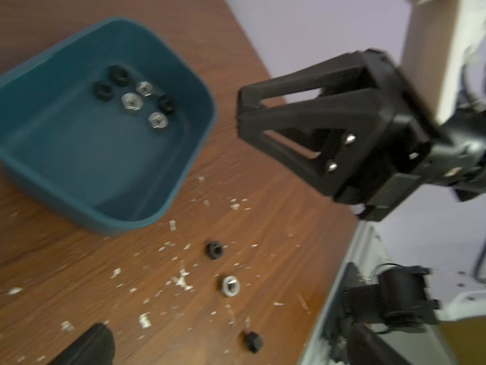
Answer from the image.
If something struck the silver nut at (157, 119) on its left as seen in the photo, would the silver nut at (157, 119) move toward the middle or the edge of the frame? the middle
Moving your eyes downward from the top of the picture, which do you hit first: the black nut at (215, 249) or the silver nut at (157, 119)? the silver nut
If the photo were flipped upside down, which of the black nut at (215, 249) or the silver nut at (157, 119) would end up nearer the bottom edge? the silver nut
